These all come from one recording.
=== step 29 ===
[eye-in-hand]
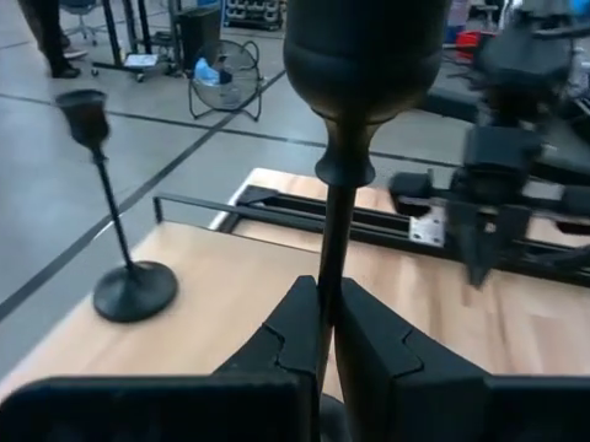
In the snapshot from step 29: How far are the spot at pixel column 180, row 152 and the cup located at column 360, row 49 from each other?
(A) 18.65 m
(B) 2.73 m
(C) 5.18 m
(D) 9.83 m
(B)
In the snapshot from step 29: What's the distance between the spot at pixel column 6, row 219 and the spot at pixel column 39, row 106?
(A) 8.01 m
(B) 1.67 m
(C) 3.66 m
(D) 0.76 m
(B)
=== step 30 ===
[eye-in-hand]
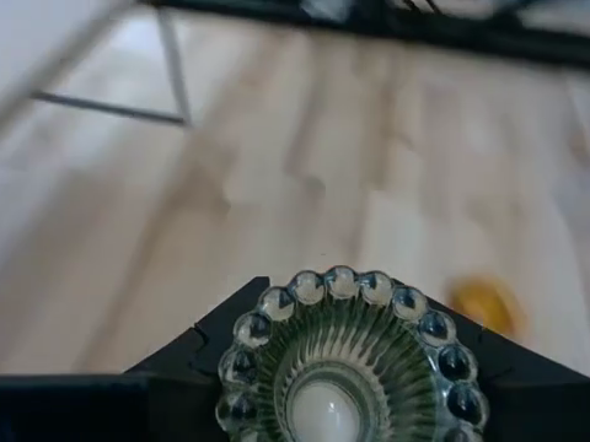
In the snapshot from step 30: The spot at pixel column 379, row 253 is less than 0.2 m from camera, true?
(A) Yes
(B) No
(B)
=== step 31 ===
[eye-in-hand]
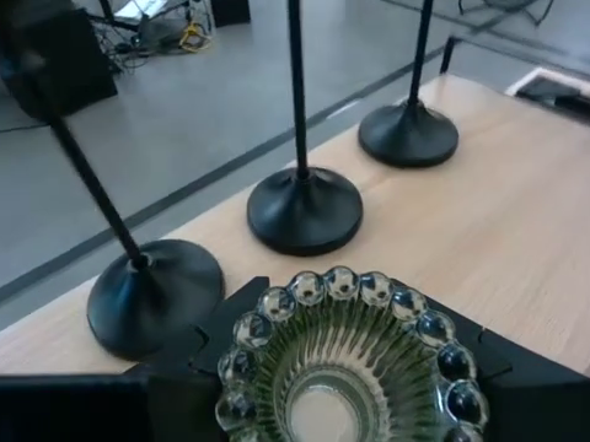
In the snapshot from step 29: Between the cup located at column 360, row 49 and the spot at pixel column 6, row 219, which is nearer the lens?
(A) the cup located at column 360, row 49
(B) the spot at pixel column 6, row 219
(A)
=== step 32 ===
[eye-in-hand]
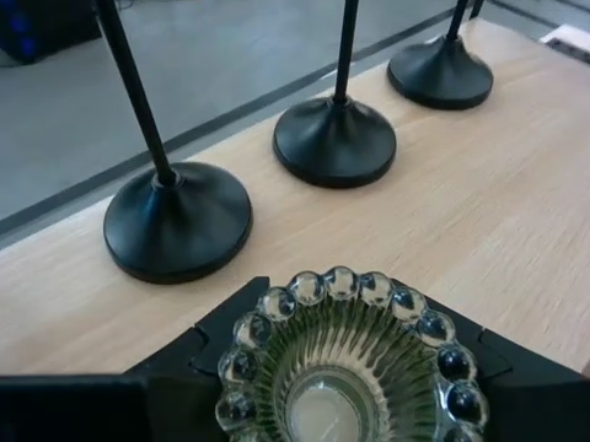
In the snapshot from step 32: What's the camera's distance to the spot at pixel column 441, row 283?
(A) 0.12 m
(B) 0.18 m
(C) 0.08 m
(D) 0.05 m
(B)
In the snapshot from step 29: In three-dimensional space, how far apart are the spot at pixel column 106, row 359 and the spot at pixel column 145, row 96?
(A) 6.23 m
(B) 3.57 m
(B)
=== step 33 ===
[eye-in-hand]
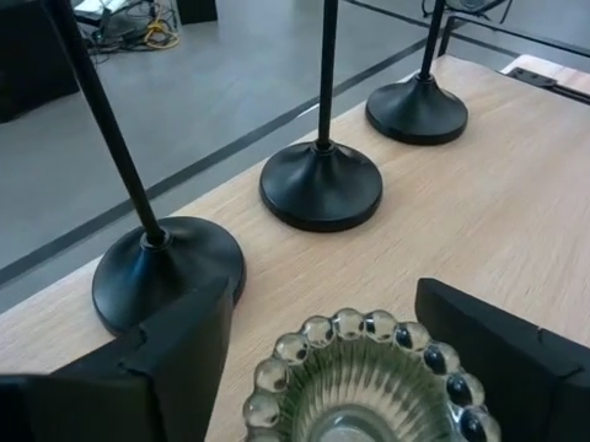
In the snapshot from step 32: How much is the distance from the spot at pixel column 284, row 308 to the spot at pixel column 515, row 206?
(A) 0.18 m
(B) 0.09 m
(A)
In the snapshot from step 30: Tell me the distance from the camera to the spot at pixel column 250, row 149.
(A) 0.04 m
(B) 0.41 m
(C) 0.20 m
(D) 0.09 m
(B)
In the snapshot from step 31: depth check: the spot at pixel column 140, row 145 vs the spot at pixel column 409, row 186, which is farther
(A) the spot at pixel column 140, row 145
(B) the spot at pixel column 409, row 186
(A)
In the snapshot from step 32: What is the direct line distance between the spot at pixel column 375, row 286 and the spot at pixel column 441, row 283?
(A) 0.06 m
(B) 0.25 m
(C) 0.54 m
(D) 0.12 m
(D)
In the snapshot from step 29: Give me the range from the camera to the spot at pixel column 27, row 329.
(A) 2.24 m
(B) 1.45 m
(B)
